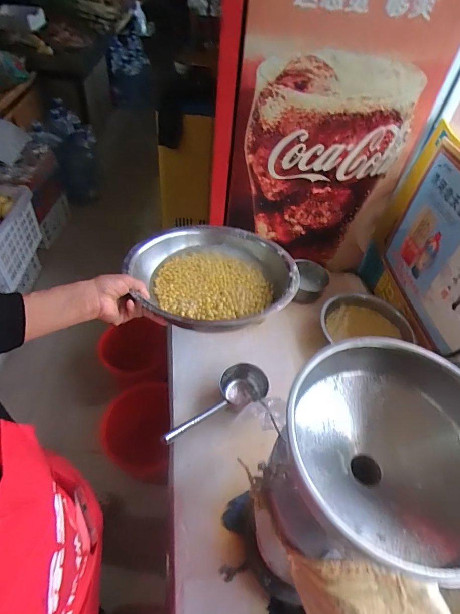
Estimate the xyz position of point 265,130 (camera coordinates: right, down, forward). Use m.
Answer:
(0.110, -0.548, 1.092)

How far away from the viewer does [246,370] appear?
1087mm

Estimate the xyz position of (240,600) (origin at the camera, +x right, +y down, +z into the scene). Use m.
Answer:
(0.023, 0.638, 0.764)

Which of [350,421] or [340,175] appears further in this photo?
[340,175]

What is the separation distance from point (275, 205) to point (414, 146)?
0.508m

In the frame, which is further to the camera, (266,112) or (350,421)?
(266,112)

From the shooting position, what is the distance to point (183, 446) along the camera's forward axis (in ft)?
3.116

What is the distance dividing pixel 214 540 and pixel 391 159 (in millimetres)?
1221

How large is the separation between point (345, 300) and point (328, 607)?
1.010 m

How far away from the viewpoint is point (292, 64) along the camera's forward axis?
3.181ft

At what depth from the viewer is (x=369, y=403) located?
0.504 meters

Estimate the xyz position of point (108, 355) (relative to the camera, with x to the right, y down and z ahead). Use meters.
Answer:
(-0.512, 0.205, 1.484)

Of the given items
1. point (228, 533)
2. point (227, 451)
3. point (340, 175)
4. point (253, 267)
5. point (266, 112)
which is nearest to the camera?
point (253, 267)

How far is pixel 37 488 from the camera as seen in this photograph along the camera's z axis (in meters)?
0.294

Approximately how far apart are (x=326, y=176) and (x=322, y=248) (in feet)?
1.110

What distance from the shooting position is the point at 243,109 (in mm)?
1124

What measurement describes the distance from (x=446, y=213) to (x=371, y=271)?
379 mm

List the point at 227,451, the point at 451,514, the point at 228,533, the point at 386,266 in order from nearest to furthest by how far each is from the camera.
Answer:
1. the point at 451,514
2. the point at 228,533
3. the point at 227,451
4. the point at 386,266

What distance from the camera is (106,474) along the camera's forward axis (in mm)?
1323

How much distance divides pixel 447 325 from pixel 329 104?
76.3 cm

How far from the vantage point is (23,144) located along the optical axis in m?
2.149

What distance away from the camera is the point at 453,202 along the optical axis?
1218 mm

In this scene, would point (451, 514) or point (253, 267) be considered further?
point (253, 267)
